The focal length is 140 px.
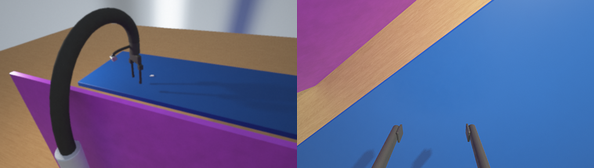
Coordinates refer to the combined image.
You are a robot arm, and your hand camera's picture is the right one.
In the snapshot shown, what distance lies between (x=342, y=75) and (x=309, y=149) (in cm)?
105.3

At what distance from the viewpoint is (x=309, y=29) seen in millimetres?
487

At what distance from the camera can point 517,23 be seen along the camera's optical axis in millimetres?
179

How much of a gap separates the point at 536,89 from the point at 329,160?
361 millimetres

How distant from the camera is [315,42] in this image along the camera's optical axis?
22.87 inches

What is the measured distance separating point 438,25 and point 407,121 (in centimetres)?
90.7

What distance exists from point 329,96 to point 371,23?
79.0 cm

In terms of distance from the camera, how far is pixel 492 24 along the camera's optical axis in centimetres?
17.8

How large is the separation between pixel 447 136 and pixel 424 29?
36.11 inches

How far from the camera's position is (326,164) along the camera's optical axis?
246 mm

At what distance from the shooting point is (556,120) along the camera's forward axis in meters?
0.224

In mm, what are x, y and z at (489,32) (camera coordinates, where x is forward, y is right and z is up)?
(181, 55, 66)

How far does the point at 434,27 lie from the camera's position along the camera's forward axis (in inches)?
39.40

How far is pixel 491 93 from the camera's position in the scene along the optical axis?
0.681 ft

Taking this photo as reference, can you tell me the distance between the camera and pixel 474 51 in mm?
188

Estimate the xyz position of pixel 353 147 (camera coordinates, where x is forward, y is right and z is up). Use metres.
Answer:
(0.235, -0.155, -0.107)

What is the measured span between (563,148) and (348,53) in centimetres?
117.2

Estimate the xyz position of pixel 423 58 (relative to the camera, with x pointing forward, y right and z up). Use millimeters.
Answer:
(190, -29, 34)
